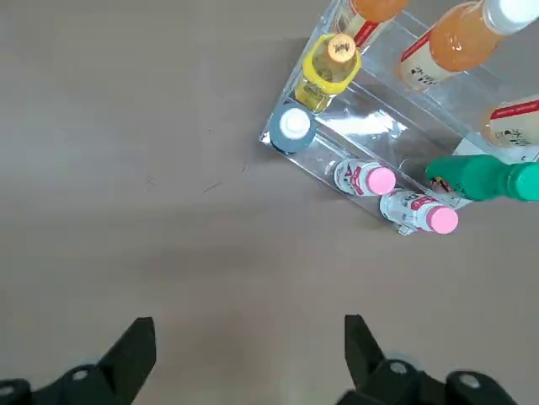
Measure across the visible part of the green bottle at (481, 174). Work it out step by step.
True size ≈ 6.0 cm
Endpoints: (481, 200), (482, 155)
Size in pixels = √((482 - 481)² + (200 - 155)²) = 45 px
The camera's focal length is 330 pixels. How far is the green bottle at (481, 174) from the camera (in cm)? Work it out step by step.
Depth = focal length × true size / size in pixels = 330 × 6.0 / 45 = 44.0 cm
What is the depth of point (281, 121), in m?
0.428
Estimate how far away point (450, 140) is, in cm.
54.4
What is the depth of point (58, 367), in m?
0.708
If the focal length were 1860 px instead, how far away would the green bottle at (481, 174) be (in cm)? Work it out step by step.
Depth = focal length × true size / size in pixels = 1860 × 6.0 / 45 = 248.0 cm
